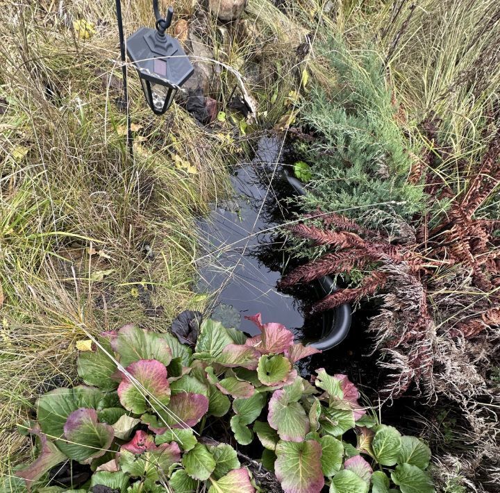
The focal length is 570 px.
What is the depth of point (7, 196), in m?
1.499
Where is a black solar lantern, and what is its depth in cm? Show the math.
Location: (158, 62)
Endpoints: (154, 0), (164, 112)
Size in pixels = sqrt((164 - 154)**2 + (112 - 0)**2) = 112 px
True size ~ 25.0 cm
Distance = focal length * true size / size in pixels = 570 * 25.0 / 112 = 127.2 cm
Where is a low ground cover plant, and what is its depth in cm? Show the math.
Location: (357, 144)
Endpoints: (332, 38), (377, 227)
Size in pixels = sqrt((377 - 332)**2 + (227 - 38)**2) = 194 px
True size ~ 58.2 cm
Distance = focal length * true size / size in pixels = 570 * 58.2 / 194 = 171.0 cm
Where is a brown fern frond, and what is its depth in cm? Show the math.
Location: (329, 266)
Endpoints: (280, 281), (379, 253)
Size in pixels = sqrt((379 - 280)**2 + (281 - 253)**2) = 103 px
True size ~ 27.6 cm
Distance = focal length * true size / size in pixels = 570 * 27.6 / 103 = 152.7 cm
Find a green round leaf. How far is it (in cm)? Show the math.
Location: (62, 410)
Endpoints: (53, 441), (79, 385)
Size in pixels = sqrt((79 - 53)**2 + (441 - 385)**2) = 62 px
True size ~ 13.3 cm
Distance = focal length * true size / size in pixels = 570 * 13.3 / 62 = 122.3 cm
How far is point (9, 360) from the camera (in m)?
1.371
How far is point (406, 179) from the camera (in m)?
1.656
